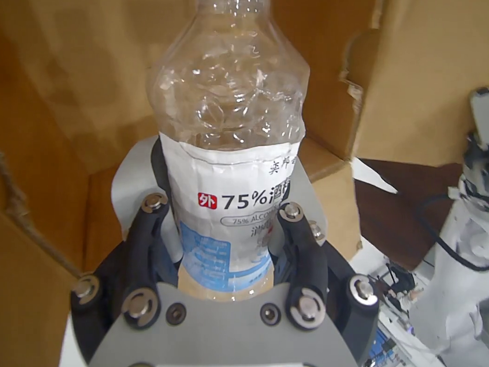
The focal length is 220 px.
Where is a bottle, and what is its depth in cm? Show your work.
Position in the image: (230, 132)
Edges: (148, 96), (302, 109)
Apparent size = √((302 − 148)² + (109 − 96)²) = 155 px
Actual size ≈ 5.9 cm
Depth = focal length × actual size ÷ apparent size = 220 × 5.9 ÷ 155 = 8.4 cm
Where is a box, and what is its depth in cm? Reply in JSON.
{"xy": [29, 49], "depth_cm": 19.6}
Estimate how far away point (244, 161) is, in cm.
8.0
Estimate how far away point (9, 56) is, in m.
0.176
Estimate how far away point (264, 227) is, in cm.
10.3
